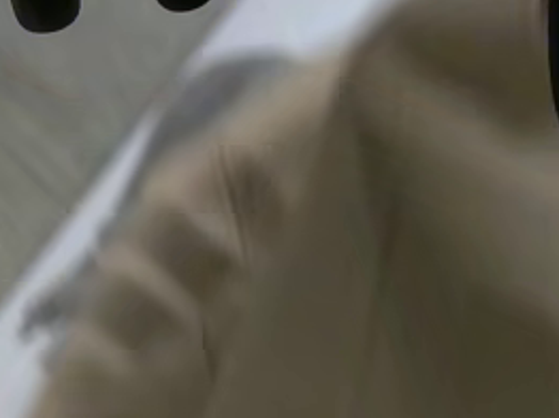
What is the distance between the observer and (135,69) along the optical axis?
706 millimetres

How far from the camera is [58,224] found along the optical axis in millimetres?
652

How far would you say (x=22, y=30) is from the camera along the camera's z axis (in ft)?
2.119

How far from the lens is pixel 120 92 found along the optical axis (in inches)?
27.46

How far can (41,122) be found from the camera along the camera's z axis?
0.656 m

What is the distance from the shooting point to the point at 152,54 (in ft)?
2.347

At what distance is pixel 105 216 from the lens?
0.586 m

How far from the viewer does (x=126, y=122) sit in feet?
2.301
